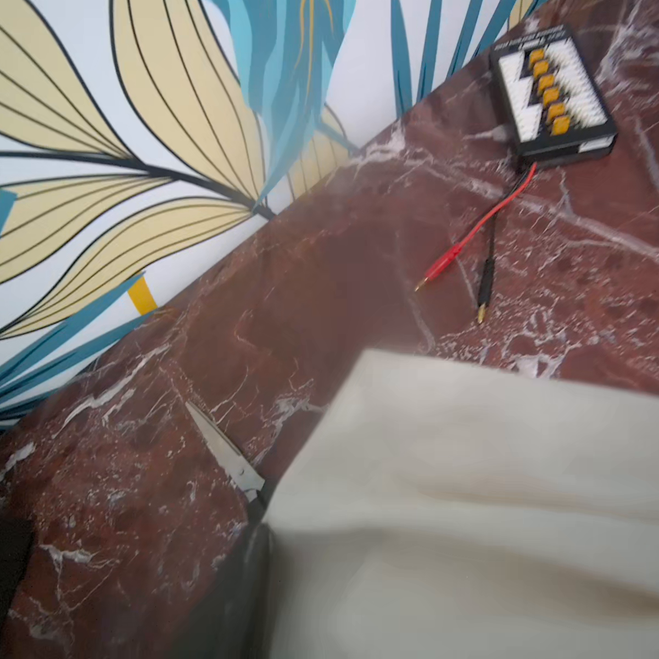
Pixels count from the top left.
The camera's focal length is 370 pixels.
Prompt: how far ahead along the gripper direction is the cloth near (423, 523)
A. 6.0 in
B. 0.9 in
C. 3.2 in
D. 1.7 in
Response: C.

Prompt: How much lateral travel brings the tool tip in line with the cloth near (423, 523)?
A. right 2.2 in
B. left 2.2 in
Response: A.

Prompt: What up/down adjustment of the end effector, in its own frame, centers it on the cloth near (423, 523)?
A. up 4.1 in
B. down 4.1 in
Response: B.

